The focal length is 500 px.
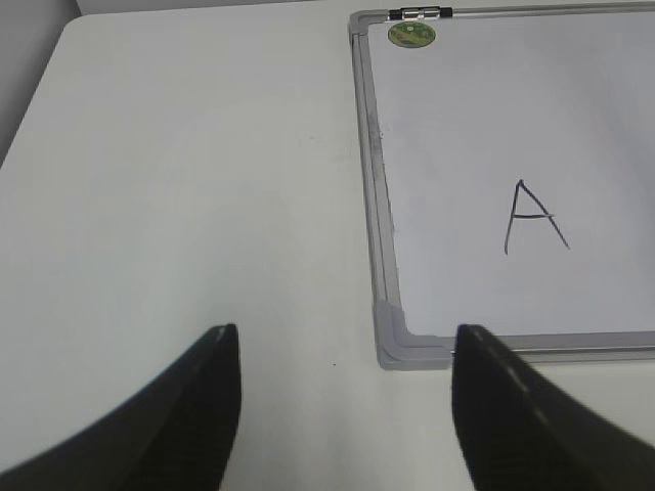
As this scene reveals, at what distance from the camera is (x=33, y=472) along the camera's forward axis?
65 mm

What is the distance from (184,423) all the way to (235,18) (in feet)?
2.057

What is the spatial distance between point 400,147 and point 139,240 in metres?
0.250

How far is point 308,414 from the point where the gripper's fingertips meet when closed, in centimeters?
22.8

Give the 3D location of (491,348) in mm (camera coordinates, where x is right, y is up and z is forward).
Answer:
(33, -24, 102)

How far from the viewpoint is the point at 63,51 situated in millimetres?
592

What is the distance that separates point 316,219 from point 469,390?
0.332 m

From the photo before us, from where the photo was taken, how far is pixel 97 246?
0.418 meters

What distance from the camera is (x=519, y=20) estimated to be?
0.610 meters

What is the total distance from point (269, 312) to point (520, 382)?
0.300 m

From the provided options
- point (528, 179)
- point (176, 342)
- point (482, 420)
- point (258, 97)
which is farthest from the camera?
point (258, 97)

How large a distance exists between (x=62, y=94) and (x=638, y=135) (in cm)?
58.4

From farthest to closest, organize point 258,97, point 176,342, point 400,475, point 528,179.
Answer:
point 258,97 → point 528,179 → point 176,342 → point 400,475

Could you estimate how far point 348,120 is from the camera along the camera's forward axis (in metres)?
0.510

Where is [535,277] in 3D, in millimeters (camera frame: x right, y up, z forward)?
(160, -38, 389)

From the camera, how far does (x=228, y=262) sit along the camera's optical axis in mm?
406

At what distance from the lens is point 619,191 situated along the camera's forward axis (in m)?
0.440

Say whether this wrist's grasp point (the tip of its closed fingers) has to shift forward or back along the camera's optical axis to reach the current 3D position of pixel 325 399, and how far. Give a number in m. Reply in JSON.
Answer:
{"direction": "forward", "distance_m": 0.217}

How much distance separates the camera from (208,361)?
9.7cm

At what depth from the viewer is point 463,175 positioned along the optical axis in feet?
1.498

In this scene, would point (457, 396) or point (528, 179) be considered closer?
point (457, 396)

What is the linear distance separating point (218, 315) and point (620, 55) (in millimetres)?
515

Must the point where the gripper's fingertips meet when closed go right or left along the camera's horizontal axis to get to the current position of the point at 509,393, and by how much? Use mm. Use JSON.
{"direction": "right", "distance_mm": 28}

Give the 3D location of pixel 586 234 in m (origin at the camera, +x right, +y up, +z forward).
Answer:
(0.211, -0.005, 0.413)

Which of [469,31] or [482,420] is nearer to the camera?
[482,420]

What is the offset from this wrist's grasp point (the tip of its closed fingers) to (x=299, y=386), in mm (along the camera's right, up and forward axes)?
(-22, -71, 223)

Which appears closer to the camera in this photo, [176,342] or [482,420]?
[482,420]
